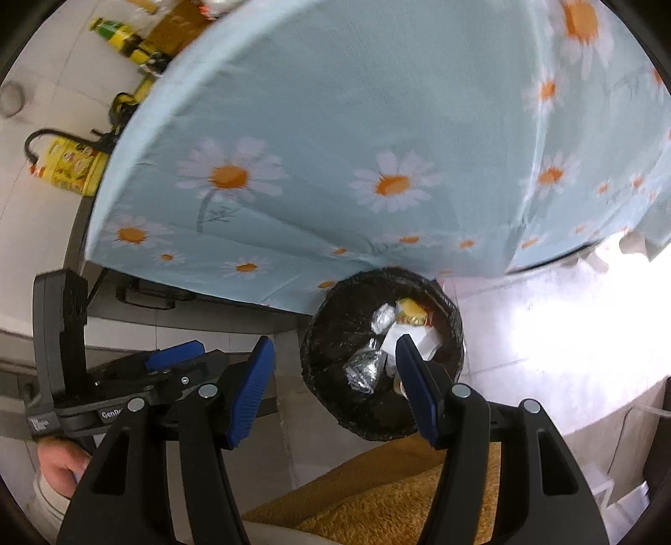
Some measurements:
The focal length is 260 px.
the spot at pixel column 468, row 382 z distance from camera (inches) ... 28
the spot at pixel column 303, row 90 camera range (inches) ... 3
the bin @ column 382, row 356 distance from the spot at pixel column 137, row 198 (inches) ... 16
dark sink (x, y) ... No dark sink in view.
